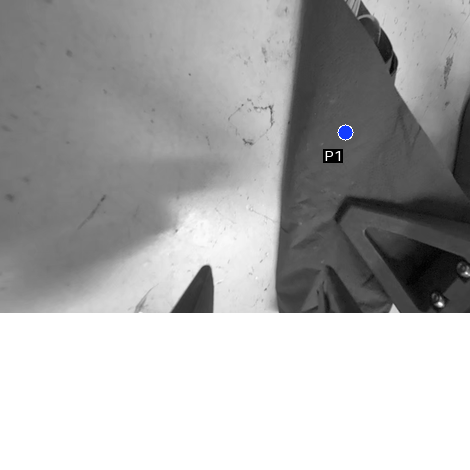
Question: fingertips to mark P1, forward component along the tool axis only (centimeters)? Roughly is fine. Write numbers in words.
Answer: six centimetres

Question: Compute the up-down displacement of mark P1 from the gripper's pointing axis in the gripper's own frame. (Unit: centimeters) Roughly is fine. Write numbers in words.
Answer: up: three centimetres

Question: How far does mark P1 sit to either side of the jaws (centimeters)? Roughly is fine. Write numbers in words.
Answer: right: four centimetres

